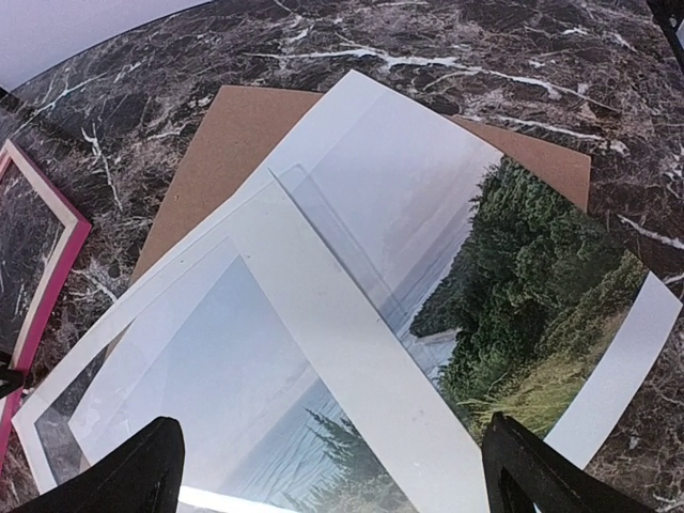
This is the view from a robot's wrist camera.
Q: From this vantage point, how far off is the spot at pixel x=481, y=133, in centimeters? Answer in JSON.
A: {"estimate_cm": 23}
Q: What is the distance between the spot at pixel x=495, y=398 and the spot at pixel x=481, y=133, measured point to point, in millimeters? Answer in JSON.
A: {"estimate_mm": 170}
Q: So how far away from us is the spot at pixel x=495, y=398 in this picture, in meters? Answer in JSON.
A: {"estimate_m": 0.18}
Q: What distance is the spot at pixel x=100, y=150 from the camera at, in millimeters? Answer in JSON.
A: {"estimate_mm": 329}
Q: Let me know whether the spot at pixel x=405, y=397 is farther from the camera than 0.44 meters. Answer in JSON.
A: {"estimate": false}
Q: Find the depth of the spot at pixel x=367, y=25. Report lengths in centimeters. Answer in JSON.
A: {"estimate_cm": 28}
